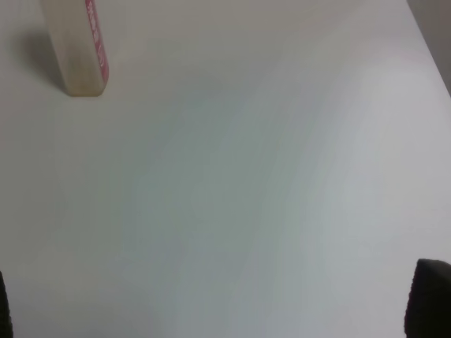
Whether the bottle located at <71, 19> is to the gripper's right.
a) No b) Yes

a)

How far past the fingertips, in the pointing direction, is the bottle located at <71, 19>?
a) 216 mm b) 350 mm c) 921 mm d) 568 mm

b)

